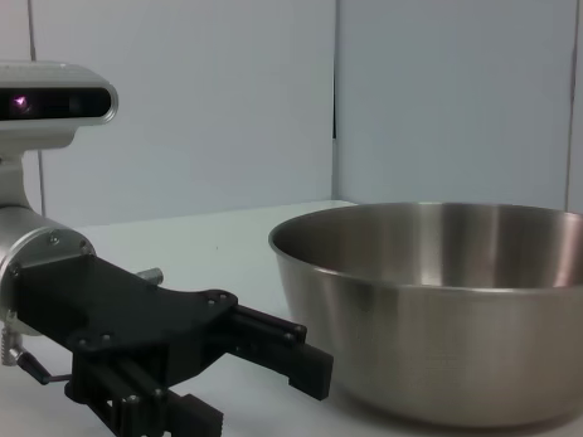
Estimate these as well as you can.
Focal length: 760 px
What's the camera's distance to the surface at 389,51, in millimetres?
922 millimeters

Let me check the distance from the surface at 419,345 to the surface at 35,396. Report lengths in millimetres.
226 millimeters

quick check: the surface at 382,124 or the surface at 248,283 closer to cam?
the surface at 248,283

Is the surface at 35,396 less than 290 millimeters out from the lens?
no

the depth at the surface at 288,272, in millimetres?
419 millimeters

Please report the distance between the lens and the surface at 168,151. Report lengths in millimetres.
925 millimeters

